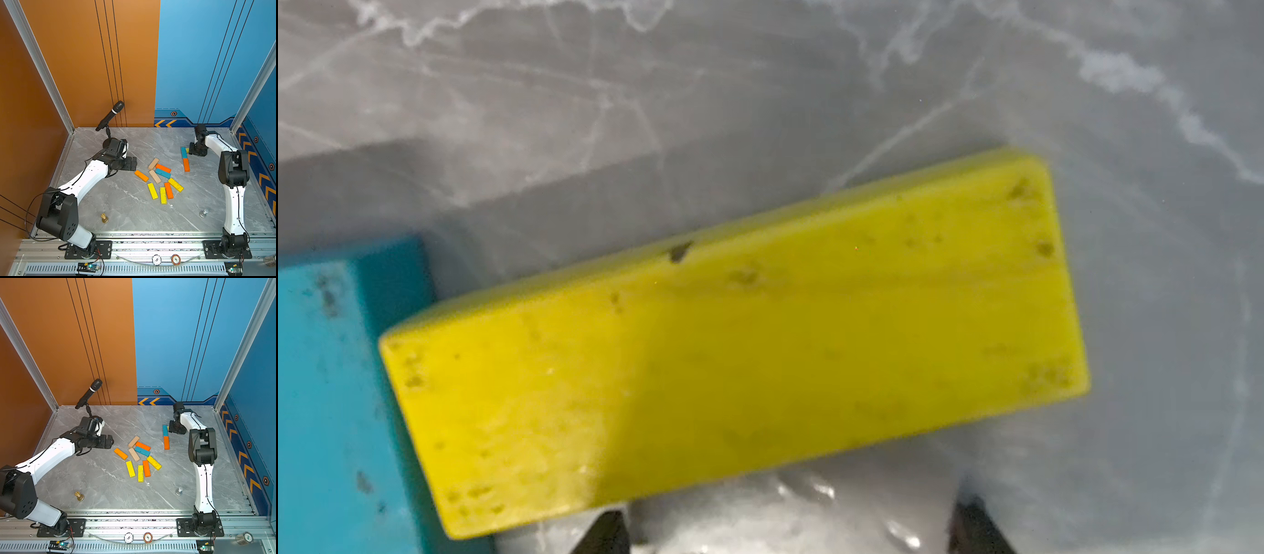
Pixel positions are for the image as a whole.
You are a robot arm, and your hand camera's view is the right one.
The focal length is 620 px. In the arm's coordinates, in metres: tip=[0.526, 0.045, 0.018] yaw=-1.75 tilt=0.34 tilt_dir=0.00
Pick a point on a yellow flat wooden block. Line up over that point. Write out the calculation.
Yellow flat wooden block: at (731, 342)
Going straight down, the gripper lands at: (797, 527)
Gap right in the picture ≈ -0.008 m
Gap up in the picture ≈ 0.035 m
Picture right, in the arm's axes = (cos(yaw), sin(yaw)) = (cos(-1.75), sin(-1.75)) = (-0.178, -0.984)
Picture up, in the arm's axes = (-sin(yaw), cos(yaw)) = (0.984, -0.178)
Move = gap right · picture right + gap up · picture up = -0.008 · (-0.178, -0.984) + 0.035 · (0.984, -0.178) = (0.036, 0.002) m
Goal = tip + move = (0.526, 0.045) + (0.036, 0.002) = (0.562, 0.047) m
Distance to move = √(0.036² + 0.002²) = 0.036 m
Lined up to begin with (within 0.02 m)? 0.036 ≥ 0.02, so no
